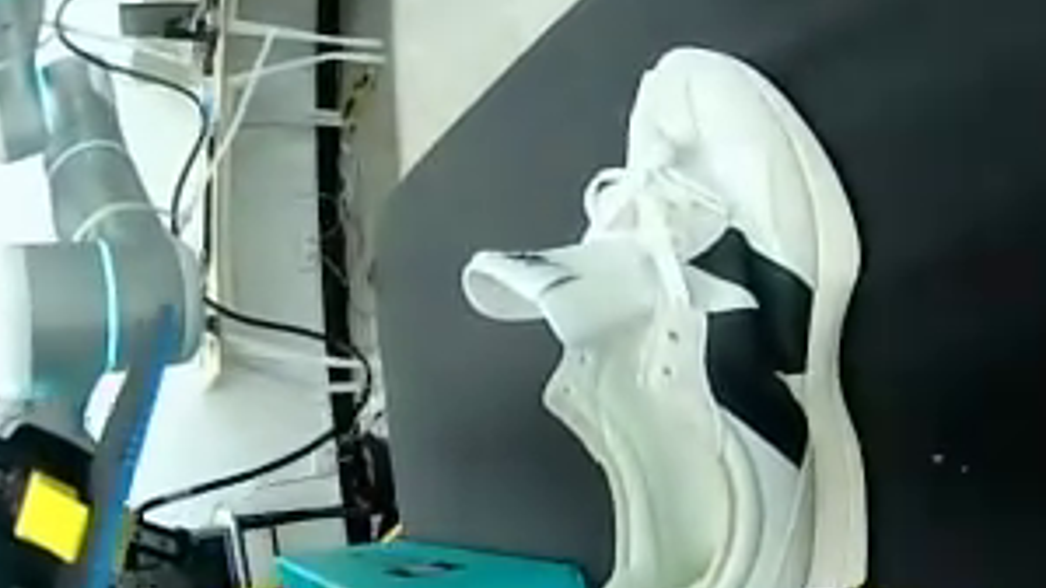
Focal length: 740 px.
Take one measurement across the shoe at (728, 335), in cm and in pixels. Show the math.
Real span ≈ 14.9 cm
Edges: (550, 408), (852, 286)
Span in pixels = √((852 - 550)² + (408 - 286)²) = 326 px
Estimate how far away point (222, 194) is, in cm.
269.7
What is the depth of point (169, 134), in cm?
315.1
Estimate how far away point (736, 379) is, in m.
0.291
